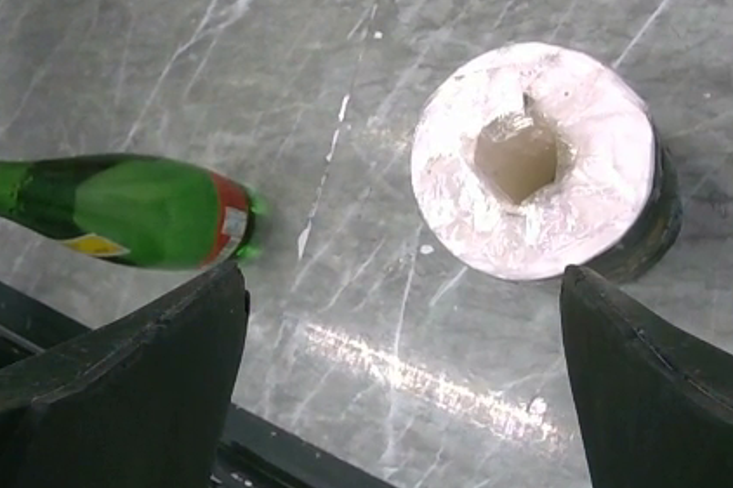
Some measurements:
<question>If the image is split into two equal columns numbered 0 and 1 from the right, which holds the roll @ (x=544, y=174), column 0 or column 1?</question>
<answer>Column 0</answer>
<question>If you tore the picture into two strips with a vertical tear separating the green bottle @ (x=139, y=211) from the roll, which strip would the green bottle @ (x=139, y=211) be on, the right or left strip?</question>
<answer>Left</answer>
